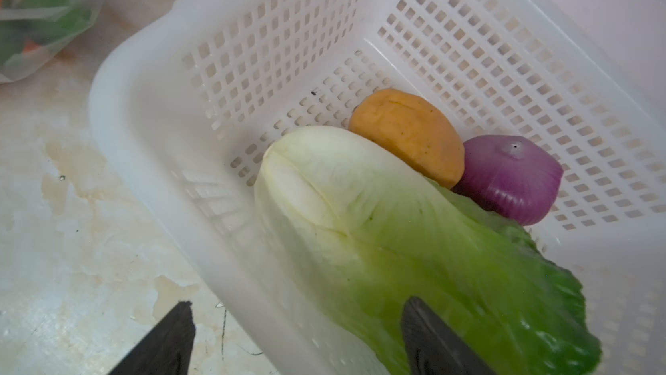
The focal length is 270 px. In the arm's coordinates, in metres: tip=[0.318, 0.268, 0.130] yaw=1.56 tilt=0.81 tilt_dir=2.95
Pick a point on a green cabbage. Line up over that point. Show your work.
Green cabbage: pixel (403, 248)
Where the gripper would land: (288, 307)
Error right in the image ≈ 0.056 m
Error up in the image ≈ 0.021 m
Image right, in the arm's axes = (cos(yaw), sin(yaw)) = (cos(1.56), sin(1.56)) = (0.011, 1.000)
Image up, in the arm's axes = (-sin(yaw), cos(yaw)) = (-1.000, 0.011)
Move = error right × image right + error up × image up = 0.056 × (0.011, 1.000) + 0.021 × (-1.000, 0.011) = (-0.020, 0.056) m
Goal = tip + move = (0.318, 0.268) + (-0.020, 0.056) = (0.298, 0.324) m
Distance to move = √((-0.020)² + 0.056²) = 0.059 m
Lined up before the move (within 0.02 m)? 0.059 ≥ 0.02, so no
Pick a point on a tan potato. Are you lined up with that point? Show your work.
Tan potato: pixel (407, 135)
Where the gripper would land: (288, 307)
Error right in the image ≈ 0.089 m
Error up in the image ≈ 0.091 m
Image right, in the arm's axes = (cos(yaw), sin(yaw)) = (cos(1.56), sin(1.56)) = (0.011, 1.000)
Image up, in the arm's axes = (-sin(yaw), cos(yaw)) = (-1.000, 0.011)
Move = error right × image right + error up × image up = 0.089 × (0.011, 1.000) + 0.091 × (-1.000, 0.011) = (-0.090, 0.090) m
Goal = tip + move = (0.318, 0.268) + (-0.090, 0.090) = (0.228, 0.358) m
Distance to move = √((-0.090)² + 0.090²) = 0.127 m
Lined up (within 0.02 m)? 0.127 ≥ 0.02, so no
